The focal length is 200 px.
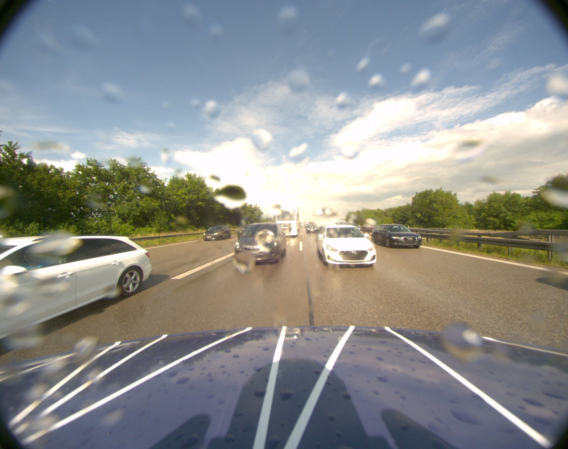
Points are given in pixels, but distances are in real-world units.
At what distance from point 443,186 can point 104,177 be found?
6685 cm

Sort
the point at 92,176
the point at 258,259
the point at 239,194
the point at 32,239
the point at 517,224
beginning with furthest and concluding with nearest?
the point at 239,194, the point at 517,224, the point at 92,176, the point at 32,239, the point at 258,259

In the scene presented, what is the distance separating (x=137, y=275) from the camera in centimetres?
470

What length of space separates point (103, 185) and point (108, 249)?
21286 millimetres

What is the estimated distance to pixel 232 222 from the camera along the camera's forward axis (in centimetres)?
4736

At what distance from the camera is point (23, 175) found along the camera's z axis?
1503 centimetres

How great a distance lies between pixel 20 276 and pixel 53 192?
18.2m

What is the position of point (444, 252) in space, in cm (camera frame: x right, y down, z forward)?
(839, 134, 1051)

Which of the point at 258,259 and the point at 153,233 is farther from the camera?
the point at 153,233

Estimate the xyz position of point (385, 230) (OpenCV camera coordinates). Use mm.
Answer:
(7313, 313, 14578)

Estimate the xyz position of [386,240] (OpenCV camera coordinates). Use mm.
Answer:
(6172, 865, 12197)

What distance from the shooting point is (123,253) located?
4.49m

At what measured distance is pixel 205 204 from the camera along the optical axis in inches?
1373

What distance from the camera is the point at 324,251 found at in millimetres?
7245

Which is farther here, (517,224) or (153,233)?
(517,224)

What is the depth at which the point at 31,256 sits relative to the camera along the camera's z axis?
2.95 m

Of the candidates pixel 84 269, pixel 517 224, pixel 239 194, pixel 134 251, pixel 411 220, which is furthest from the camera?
pixel 411 220

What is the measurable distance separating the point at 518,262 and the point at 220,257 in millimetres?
12421

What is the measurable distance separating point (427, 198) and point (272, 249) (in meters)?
72.0

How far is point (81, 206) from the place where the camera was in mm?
16796

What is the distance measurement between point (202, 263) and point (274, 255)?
3670 millimetres

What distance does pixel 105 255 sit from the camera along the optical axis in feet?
13.6

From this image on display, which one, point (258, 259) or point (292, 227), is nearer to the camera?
point (258, 259)
